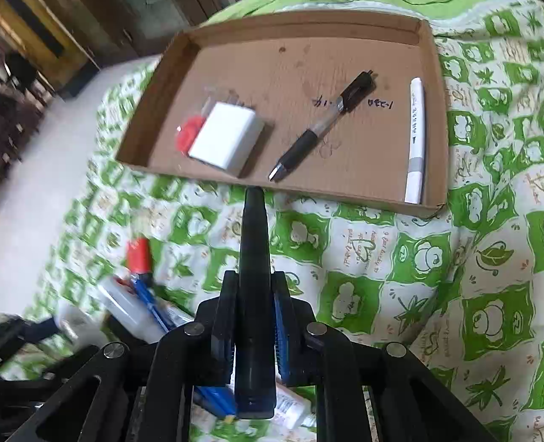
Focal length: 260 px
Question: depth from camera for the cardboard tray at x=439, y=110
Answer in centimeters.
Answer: ~15.2cm

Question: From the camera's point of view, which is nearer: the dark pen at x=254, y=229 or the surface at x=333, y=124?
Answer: the dark pen at x=254, y=229

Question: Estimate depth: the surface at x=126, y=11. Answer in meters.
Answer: ~1.119m

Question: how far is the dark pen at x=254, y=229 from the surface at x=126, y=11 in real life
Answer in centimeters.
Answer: ~197.2cm

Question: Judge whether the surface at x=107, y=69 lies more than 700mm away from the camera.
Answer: yes

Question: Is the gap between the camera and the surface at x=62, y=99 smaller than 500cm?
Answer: yes

